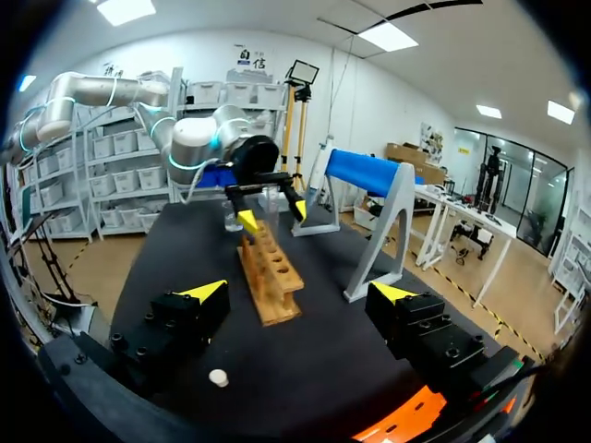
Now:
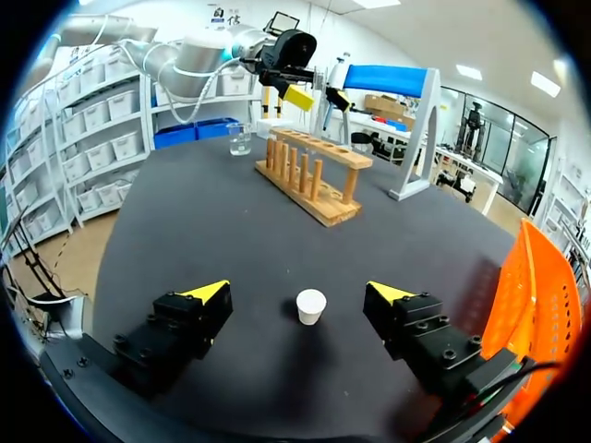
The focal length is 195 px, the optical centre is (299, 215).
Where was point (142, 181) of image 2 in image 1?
[150, 243]
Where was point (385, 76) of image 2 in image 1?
[360, 168]
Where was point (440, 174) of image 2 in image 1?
[457, 225]
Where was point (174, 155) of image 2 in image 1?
[182, 217]
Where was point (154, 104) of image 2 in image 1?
hidden
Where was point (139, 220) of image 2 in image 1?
[143, 285]
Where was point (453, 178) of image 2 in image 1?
[471, 229]
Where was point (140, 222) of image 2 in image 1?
[143, 287]
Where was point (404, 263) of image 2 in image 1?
[310, 368]
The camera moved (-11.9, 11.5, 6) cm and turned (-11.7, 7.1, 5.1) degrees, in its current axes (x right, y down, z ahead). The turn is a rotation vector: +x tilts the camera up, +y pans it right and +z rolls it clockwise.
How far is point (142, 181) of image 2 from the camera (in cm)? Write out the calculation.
Same point in image 1: (150, 243)
Lens distortion: too large to triangulate
Depth ≈ 34.0 cm
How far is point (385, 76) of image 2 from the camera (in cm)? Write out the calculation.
Same point in image 1: (360, 168)
Lens distortion: too large to triangulate
Depth ≈ 31.0 cm
